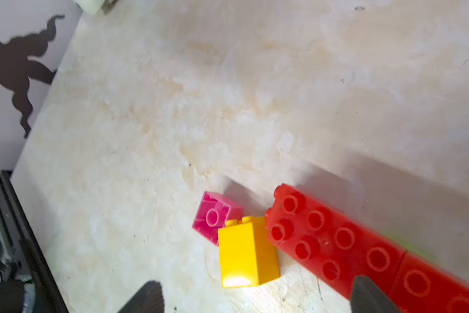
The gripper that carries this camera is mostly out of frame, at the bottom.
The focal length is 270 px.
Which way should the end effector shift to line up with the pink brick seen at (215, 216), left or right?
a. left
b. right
a. left
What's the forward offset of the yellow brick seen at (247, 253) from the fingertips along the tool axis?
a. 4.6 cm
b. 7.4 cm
b. 7.4 cm
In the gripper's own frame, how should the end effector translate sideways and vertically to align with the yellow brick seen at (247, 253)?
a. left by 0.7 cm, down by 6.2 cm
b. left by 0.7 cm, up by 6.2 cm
a. left by 0.7 cm, down by 6.2 cm
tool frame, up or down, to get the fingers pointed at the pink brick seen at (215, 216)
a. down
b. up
a. down
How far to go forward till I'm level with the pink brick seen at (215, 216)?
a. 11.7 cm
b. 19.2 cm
a. 11.7 cm
